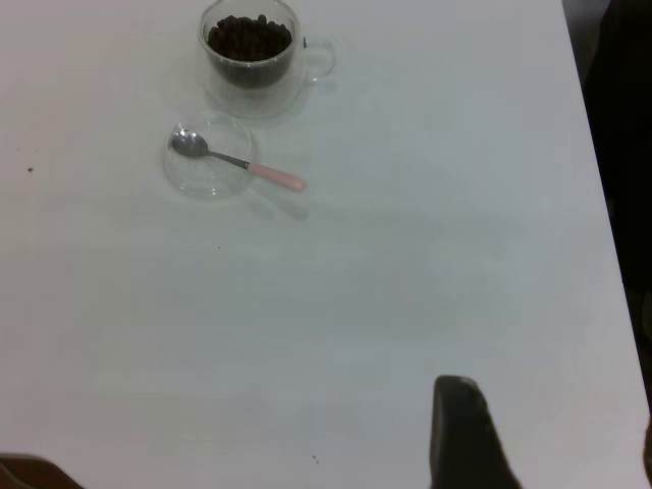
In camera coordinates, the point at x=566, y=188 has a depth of 22 inches.
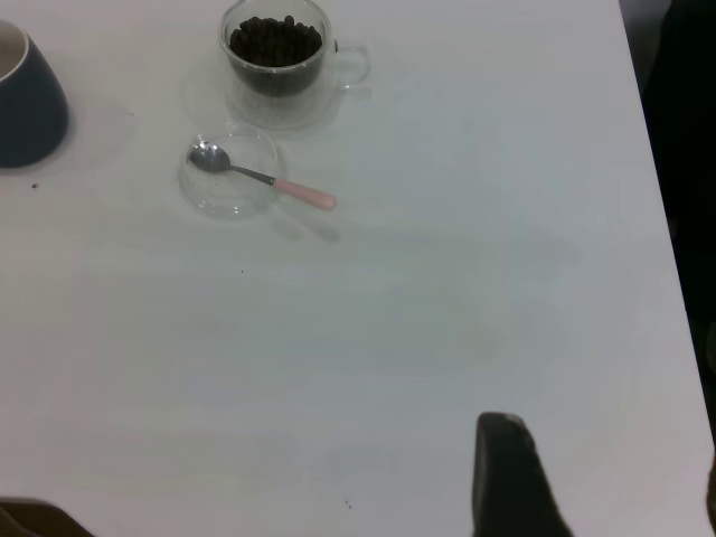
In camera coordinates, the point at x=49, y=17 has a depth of 25 inches.
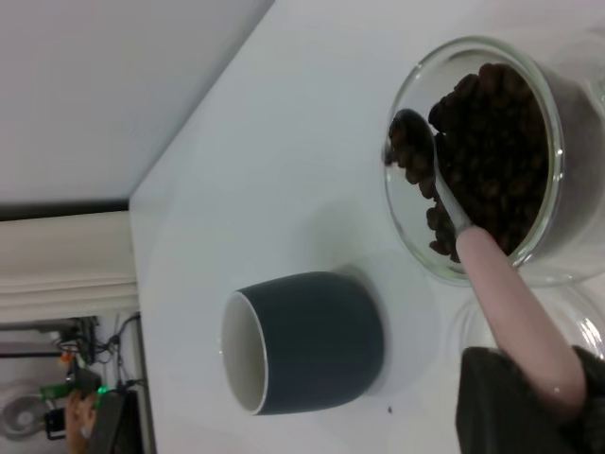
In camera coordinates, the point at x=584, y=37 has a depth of 10 inches.
